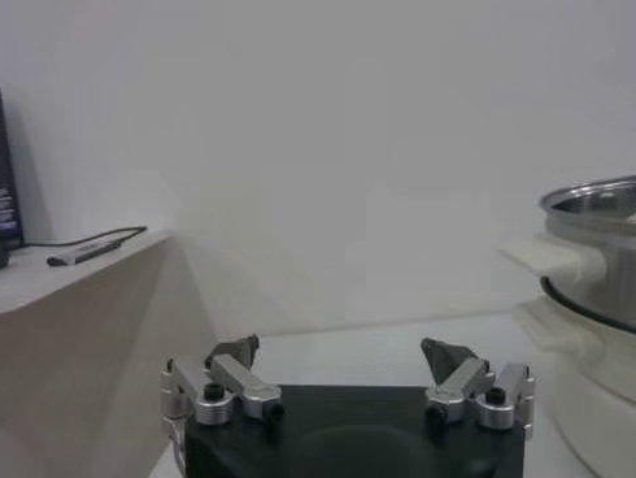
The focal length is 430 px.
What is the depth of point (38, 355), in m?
0.767
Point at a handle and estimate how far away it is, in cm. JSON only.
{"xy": [565, 261], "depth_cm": 30.3}
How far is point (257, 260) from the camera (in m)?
0.703
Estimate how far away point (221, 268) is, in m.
0.712
